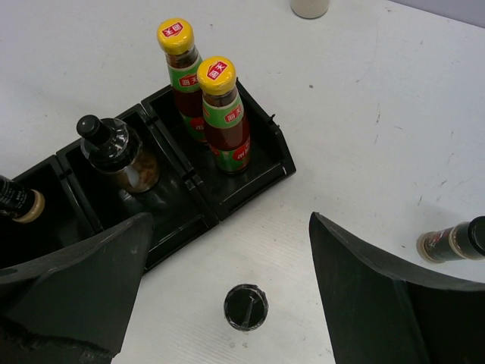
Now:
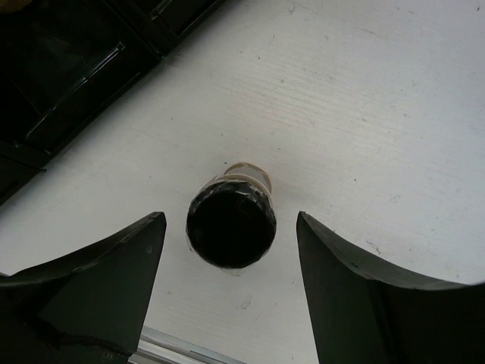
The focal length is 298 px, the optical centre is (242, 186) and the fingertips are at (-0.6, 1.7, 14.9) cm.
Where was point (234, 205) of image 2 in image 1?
[249, 295]
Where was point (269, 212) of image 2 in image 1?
[265, 300]
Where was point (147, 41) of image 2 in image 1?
[215, 214]
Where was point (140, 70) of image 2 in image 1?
[207, 227]
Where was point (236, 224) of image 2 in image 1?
[248, 304]
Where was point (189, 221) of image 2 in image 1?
[226, 302]
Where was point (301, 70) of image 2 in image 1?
[286, 235]
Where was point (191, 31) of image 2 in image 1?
[236, 211]
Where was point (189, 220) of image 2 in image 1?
[226, 301]
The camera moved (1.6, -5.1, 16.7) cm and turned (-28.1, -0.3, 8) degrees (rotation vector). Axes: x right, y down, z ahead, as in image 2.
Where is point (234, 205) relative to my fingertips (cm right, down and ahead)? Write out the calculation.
Match in image 1: (249, 295)
Lens distortion: small
Without the rotation = (249, 295) rotated by (28.1, 0.3, -8) degrees = (254, 143)
Disparity in y = 143 − 205 = -62 px
Pixels from centre = 143 − 186 = -43 px
Depth = (focal length × move down − pixels from centre × move ahead) / disparity = (298 × (-5.1) − (-43) × 16.7) / (-62) = (-1519.8 − (-718.1)) / (-62) = -801.7 / (-62) = 12.9 cm
Right of the camera = (x − centre x) × depth / focal length = (234 − 242) × 12.9 / 298 = -0.3 cm
Down from the camera = (y − centre y) × depth / focal length = (205 − 186) × 12.9 / 298 = 0.8 cm
Offset = (right, down, depth) − fingertips = (-0.3, 0.8, 12.9) − (-0.6, 1.7, 14.9) = (0.3, -0.9, -2.0) cm
If I closed now, would that point be between the fingertips? no
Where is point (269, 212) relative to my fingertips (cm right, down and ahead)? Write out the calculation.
Match in image 1: (265, 300)
Lens distortion: small
Without the rotation = (265, 300) rotated by (28.1, 0.3, -8) degrees = (270, 145)
Disparity in y = 145 − 212 = -67 px
Pixels from centre = 145 − 186 = -41 px
Depth = (focal length × move down − pixels from centre × move ahead) / disparity = (298 × (-5.1) − (-41) × 16.7) / (-67) = (-1519.8 − (-684.7)) / (-67) = -835.1 / (-67) = 12.5 cm
Right of the camera = (x − centre x) × depth / focal length = (269 − 242) × 12.5 / 298 = 1.1 cm
Down from the camera = (y − centre y) × depth / focal length = (212 − 186) × 12.5 / 298 = 1.1 cm
Offset = (right, down, depth) − fingertips = (1.1, 1.1, 12.5) − (-0.6, 1.7, 14.9) = (1.7, -0.6, -2.4) cm
If I closed now, would that point be between the fingertips? no
